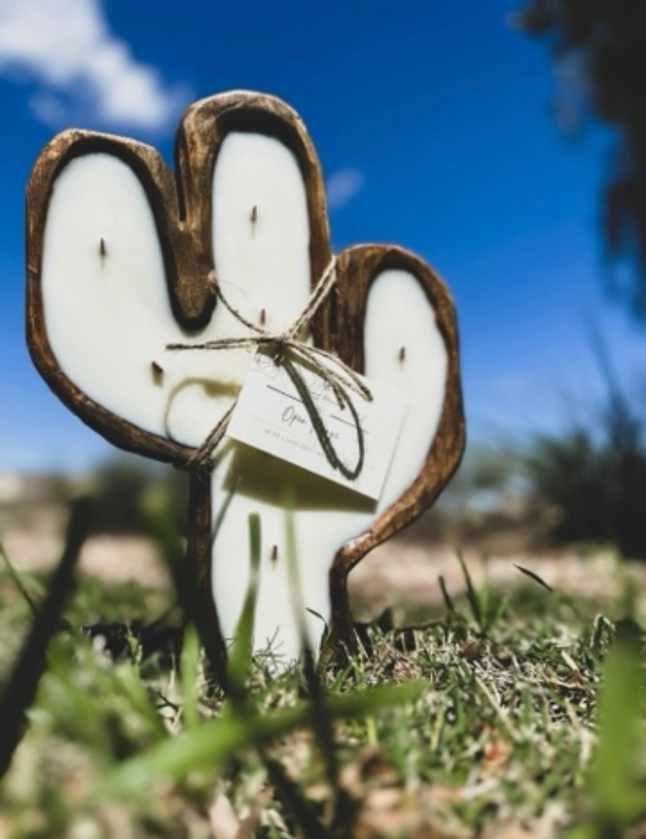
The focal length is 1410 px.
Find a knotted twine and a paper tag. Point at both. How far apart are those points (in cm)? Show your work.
Knotted twine: at (290, 361), depth ≈ 61.3 cm
Paper tag: at (297, 435), depth ≈ 60.6 cm
Difference in the image plane ≈ 3.2 cm
Depth difference = 61.3 - 60.6 = 0.7 cm
Straight-line distance = sqrt(difference in the image plane^2 + depth difference^2) = sqrt(3.2^2 + 0.7^2) = 3.3 cm
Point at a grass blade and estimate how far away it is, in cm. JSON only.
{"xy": [241, 738], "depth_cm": 40.5}
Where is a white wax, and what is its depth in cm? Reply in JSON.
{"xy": [201, 385], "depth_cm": 59.6}
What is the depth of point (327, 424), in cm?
61.8
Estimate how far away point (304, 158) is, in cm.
63.1
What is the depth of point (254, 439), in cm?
59.4
